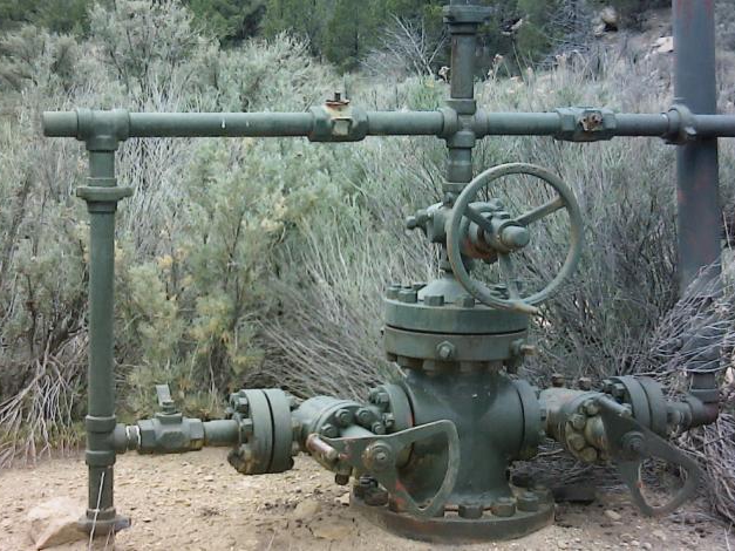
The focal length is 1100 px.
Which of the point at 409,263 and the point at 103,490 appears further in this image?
the point at 409,263

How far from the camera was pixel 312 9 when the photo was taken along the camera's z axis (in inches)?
596

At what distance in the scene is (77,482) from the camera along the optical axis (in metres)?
3.83

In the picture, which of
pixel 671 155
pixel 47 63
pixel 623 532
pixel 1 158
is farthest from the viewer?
pixel 47 63

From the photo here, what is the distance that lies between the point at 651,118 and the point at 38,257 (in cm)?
250

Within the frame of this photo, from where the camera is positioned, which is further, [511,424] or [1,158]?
[1,158]

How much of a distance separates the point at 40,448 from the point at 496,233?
7.26 feet

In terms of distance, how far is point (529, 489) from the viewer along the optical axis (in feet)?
11.2

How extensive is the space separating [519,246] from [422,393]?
1.82ft

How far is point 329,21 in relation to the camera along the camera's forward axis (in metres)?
14.8

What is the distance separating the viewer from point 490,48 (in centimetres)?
1716

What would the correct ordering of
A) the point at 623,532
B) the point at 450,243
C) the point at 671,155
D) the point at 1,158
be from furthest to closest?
1. the point at 1,158
2. the point at 671,155
3. the point at 623,532
4. the point at 450,243

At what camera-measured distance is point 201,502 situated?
3.60 meters

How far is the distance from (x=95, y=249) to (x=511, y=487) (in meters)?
1.44

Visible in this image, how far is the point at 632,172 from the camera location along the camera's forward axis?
432cm

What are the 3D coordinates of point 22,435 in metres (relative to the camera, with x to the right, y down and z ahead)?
(-1.35, 0.63, 4.26)

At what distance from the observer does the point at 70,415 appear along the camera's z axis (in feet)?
14.6

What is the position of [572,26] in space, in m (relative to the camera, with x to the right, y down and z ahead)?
(3.54, -4.31, 19.26)

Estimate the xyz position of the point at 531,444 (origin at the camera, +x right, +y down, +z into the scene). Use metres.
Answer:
(0.48, 0.49, 3.24)

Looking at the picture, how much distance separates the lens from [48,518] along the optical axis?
3206mm

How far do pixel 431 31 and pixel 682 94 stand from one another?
401 inches

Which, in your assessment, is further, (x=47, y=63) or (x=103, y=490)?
(x=47, y=63)

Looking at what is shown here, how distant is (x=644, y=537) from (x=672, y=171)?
1627 mm
